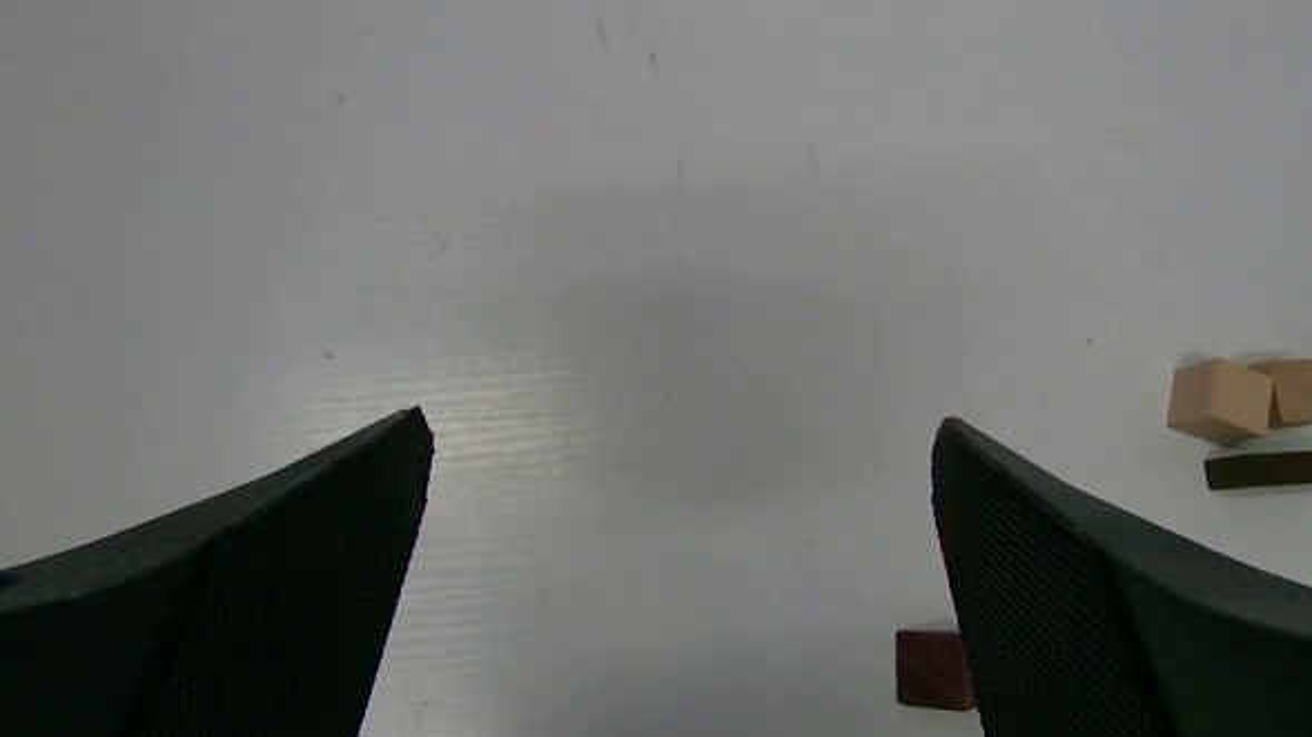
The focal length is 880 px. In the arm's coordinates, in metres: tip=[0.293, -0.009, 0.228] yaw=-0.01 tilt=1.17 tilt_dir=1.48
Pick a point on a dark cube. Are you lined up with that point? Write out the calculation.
Dark cube: pixel (934, 671)
Where the gripper would land if lowered straight down: (606, 517)
Offset right in the picture ≈ 0.138 m
Offset up in the picture ≈ -0.061 m
Picture right, in the arm's axes = (cos(yaw), sin(yaw)) = (cos(-0.01), sin(-0.01)) = (1.000, -0.010)
Picture up, in the arm's axes = (-sin(yaw), cos(yaw)) = (0.010, 1.000)
Move = offset right × picture right + offset up × picture up = 0.138 × (1.000, -0.010) + (-0.061) × (0.010, 1.000) = (0.137, -0.062) m
Target = tip + move = (0.293, -0.009) + (0.137, -0.062) = (0.430, -0.071) m
Length of the move = √(0.137² + (-0.062)²) = 0.150 m
Lined up (within 0.02 m)? 0.150 ≥ 0.02, so no
